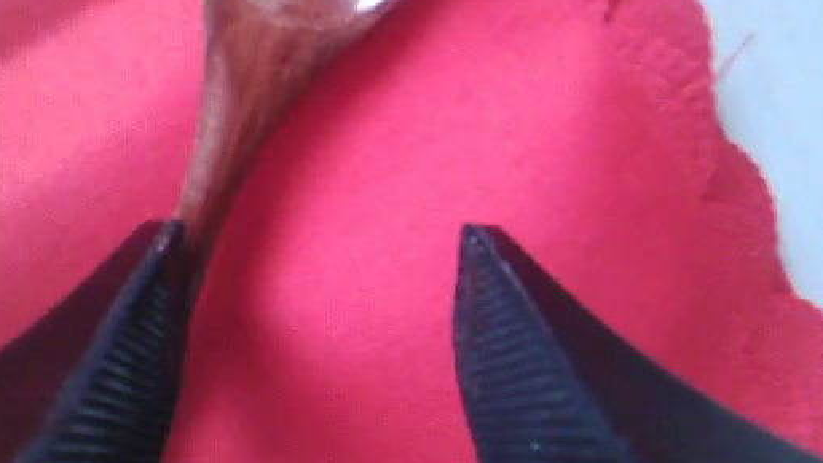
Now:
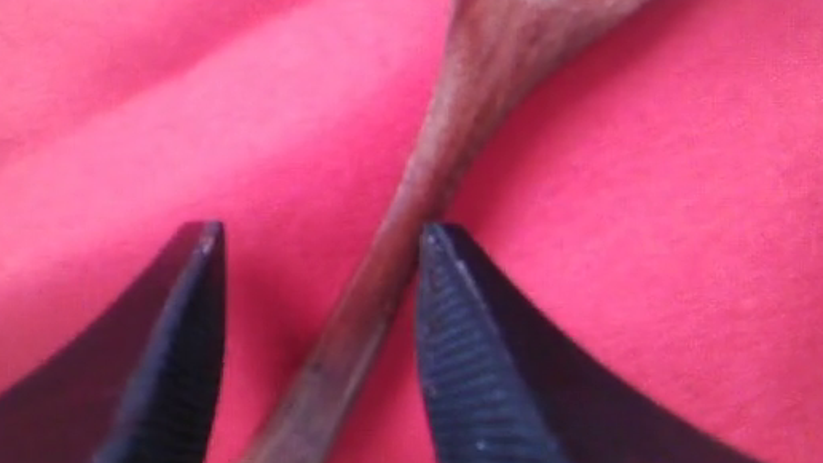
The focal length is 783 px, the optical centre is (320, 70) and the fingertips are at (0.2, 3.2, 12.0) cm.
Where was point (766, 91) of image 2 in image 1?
[490, 90]
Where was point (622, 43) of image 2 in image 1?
[364, 56]
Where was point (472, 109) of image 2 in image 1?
[237, 129]
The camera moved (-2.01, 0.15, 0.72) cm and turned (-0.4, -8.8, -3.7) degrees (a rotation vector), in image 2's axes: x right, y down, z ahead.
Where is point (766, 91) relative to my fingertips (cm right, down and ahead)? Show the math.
Match in image 1: (490, 90)
Lens distortion: small
With the camera's turn undone = (490, 90) rotated by (0.4, 8.8, 3.7) degrees = (620, 101)
Parallax in x = 620 - 766 = -146 px
Pixels from centre = 620 - 320 = 300 px
Depth = (focal length * move right - pixels from centre * move ahead) / parallax = (783 * (-2.01) - 300 * 0.72) / (-146) = (-1573.83 - 216) / (-146) = -1789.83 / (-146) = 12.3 cm
Right of the camera = (x - centre x) * depth / focal length = (766 - 320) * 12.3 / 783 = 7.0 cm
Down from the camera = (y - centre y) * depth / focal length = (91 - 70) * 12.3 / 783 = 0.3 cm
Offset = (right, down, depth) - fingertips = (7.0, 0.3, 12.3) - (0.2, 3.2, 12.0) = (6.8, -2.9, 0.3) cm
Would closing now pinch that exact spot? no
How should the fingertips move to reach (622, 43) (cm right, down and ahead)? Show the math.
Match in image 1: (364, 56)
Lens distortion: small
With the camera's turn undone = (364, 56) rotated by (0.4, 8.8, 3.7) degrees = (488, 57)
Parallax in x = 488 - 622 = -134 px
Pixels from centre = 488 - 320 = 168 px
Depth = (focal length * move right - pixels from centre * move ahead) / parallax = (783 * (-2.01) - 168 * 0.72) / (-134) = (-1573.83 - 120.96) / (-134) = -1694.79 / (-134) = 12.6 cm
Right of the camera = (x - centre x) * depth / focal length = (622 - 320) * 12.6 / 783 = 4.9 cm
Down from the camera = (y - centre y) * depth / focal length = (43 - 70) * 12.6 / 783 = -0.4 cm
Offset = (right, down, depth) - fingertips = (4.9, -0.4, 12.6) - (0.2, 3.2, 12.0) = (4.7, -3.6, 0.6) cm
Would closing now pinch that exact spot? no
